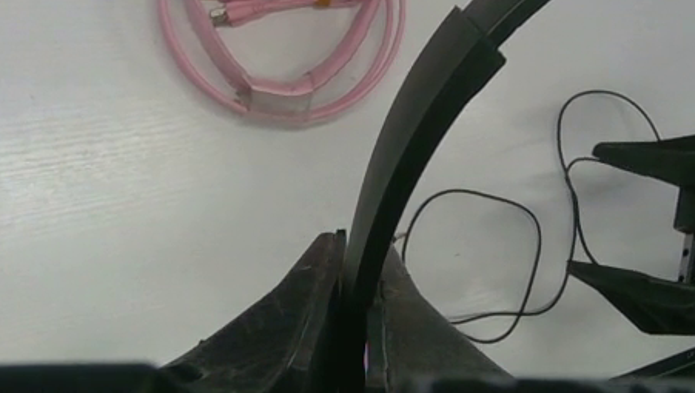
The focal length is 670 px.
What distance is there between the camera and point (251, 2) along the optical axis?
501 mm

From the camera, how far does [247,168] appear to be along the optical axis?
1.642ft

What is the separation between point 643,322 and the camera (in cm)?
46.0

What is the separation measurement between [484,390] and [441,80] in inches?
2.51

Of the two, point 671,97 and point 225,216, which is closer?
point 225,216

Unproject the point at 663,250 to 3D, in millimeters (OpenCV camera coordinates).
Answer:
(310, 53, 639)

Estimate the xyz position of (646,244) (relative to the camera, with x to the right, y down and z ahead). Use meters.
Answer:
(0.289, 0.046, 0.631)

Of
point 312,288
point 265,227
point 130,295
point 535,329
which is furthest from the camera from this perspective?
point 535,329

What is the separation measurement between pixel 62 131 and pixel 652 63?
21.29 inches

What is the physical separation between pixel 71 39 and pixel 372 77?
0.711 feet

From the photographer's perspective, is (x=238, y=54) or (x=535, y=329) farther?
(x=535, y=329)

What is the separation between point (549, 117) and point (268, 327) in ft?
1.81

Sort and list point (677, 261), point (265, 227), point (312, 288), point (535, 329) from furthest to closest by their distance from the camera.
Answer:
point (677, 261), point (535, 329), point (265, 227), point (312, 288)

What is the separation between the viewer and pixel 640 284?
0.43 meters

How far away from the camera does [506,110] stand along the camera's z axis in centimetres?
58.4

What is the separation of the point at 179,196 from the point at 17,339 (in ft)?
0.45

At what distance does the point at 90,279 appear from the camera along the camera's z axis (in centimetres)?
45.9

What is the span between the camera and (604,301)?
0.61m

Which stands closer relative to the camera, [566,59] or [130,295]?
[130,295]

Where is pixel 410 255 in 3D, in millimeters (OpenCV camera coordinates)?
(52, 47, 543)

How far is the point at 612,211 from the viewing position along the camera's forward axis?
0.62 m

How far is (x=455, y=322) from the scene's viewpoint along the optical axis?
1.792ft

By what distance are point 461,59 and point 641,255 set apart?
60.7cm
